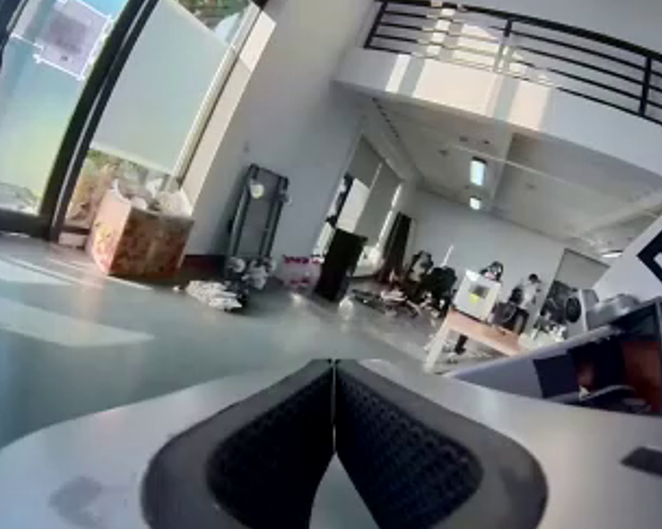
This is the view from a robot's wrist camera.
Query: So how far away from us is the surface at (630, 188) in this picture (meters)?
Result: ~3.059 meters.
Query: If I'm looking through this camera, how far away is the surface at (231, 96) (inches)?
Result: ~97.7 inches.
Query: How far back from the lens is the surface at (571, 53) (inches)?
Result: ~96.1 inches.
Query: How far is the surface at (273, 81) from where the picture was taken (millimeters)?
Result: ~2655 millimeters.
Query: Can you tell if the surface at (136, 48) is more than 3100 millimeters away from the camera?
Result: No.
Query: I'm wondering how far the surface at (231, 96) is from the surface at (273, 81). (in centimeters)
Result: ~43.8 centimeters.
